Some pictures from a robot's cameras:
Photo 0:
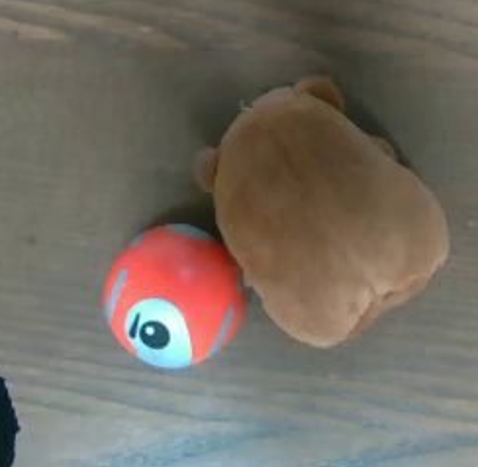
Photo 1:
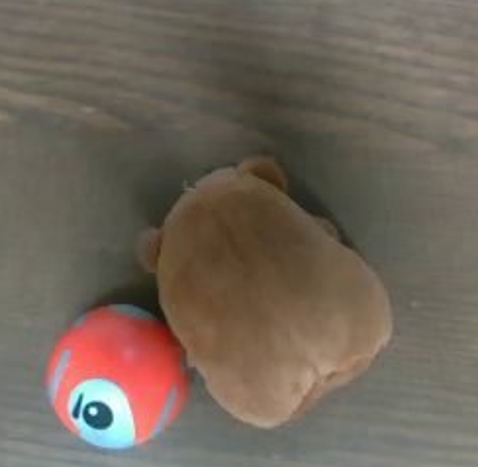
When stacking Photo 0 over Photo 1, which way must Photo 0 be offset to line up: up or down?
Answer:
Down.
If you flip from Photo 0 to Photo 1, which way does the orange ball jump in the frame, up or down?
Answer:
Down.
